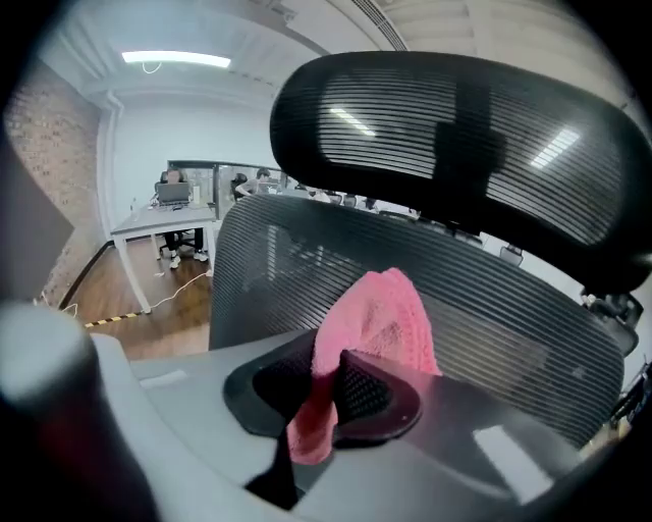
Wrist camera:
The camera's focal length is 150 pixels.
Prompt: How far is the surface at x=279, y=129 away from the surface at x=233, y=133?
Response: 3.48 m

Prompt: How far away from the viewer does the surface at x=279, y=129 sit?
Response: 0.12 m

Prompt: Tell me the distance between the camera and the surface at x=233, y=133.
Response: 2.17 m

